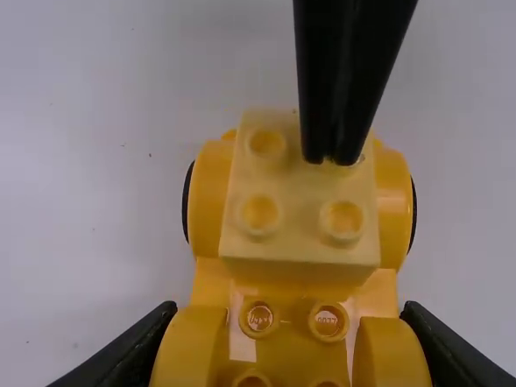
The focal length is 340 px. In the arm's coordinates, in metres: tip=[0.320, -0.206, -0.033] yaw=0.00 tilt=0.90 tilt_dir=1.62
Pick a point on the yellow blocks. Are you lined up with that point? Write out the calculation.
Yellow blocks: pixel (290, 362)
Going straight down, the gripper lands at: (286, 322)
Offset right in the picture ~ 0.002 m
Offset up in the picture ~ -0.010 m
Picture right, in the arm's axes = (cos(yaw), sin(yaw)) = (cos(0.00), sin(0.00)) = (1.000, 0.000)
Picture up, in the arm's axes = (-sin(yaw), cos(yaw)) = (0.000, 1.000)
Move = offset right * picture right + offset up * picture up = 0.002 * (1.000, 0.000) + (-0.010) * (0.000, 1.000) = (0.002, -0.010) m
New position = tip + move = (0.320, -0.206) + (0.002, -0.010) = (0.322, -0.216) m
Length of the move = sqrt(0.002**2 + (-0.010)**2) = 0.010 m
Lined up (within 0.02 m)? 0.010 < 0.02, so yes
